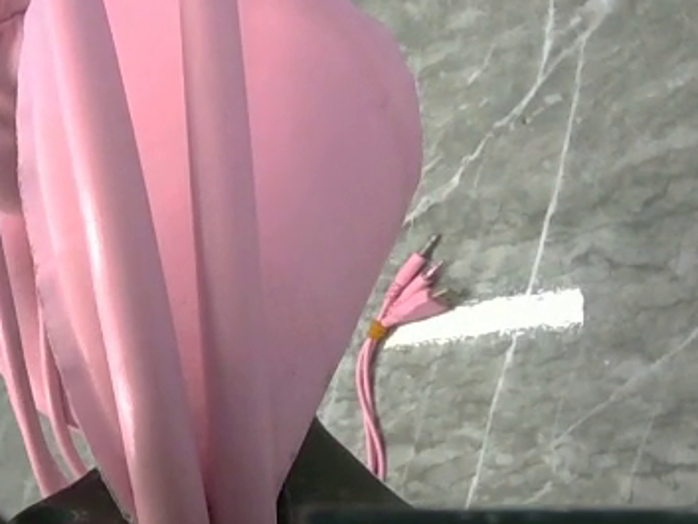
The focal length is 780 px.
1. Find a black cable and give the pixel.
I can't answer that: there isn't a black cable in the photo.
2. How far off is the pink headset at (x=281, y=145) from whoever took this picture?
8.7 cm or so.
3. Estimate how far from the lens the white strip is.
About 41.5 cm from the camera.
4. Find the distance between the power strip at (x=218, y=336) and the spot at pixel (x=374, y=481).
I can't tell, because I don't see any power strip.
